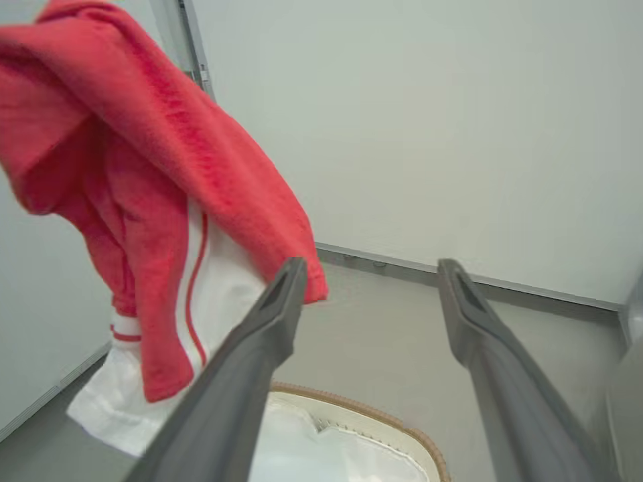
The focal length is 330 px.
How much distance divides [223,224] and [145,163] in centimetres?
4.2

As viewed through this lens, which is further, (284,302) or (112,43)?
(112,43)

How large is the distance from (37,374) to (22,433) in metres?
0.147

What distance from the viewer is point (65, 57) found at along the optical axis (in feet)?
0.380

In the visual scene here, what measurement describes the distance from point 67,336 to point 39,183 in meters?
0.586

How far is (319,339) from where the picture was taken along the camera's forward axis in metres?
0.701

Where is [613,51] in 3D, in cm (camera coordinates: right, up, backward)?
(42.2, 27.8, -41.5)

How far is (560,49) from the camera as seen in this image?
0.444 m

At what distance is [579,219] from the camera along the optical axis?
0.545 m

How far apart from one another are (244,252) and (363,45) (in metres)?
0.546

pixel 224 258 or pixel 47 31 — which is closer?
pixel 47 31

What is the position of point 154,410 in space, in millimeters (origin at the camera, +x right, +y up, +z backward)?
(-84, -86, -174)

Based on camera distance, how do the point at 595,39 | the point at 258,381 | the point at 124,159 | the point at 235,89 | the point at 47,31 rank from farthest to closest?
the point at 235,89 > the point at 595,39 > the point at 124,159 > the point at 47,31 > the point at 258,381

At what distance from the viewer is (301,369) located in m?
0.647

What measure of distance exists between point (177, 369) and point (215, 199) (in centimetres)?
8.6

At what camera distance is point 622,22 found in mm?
394

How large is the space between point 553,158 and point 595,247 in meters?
0.195

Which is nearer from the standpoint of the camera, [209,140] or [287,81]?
[209,140]

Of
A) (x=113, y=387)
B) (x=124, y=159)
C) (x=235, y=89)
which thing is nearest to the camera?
(x=124, y=159)

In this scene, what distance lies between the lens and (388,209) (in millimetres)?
722

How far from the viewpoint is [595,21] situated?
40.9cm

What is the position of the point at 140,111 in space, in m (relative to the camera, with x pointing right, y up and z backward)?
(-0.069, 0.050, -0.132)

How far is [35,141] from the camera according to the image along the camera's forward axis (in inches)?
4.88
